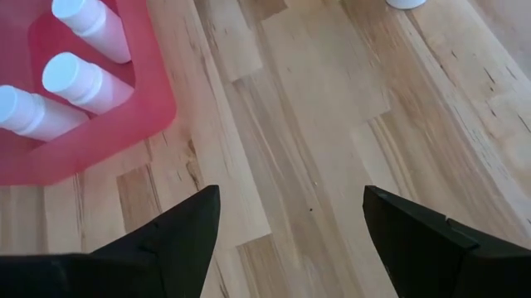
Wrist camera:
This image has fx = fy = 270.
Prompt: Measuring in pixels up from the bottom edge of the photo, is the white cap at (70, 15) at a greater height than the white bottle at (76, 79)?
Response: yes

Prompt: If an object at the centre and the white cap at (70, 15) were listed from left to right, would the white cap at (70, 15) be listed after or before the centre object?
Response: before

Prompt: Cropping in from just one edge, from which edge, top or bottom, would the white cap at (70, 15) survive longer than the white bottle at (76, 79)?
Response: bottom

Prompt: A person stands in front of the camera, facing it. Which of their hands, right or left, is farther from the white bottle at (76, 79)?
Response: left

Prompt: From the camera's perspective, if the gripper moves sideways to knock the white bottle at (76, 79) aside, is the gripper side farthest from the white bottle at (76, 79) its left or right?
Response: right

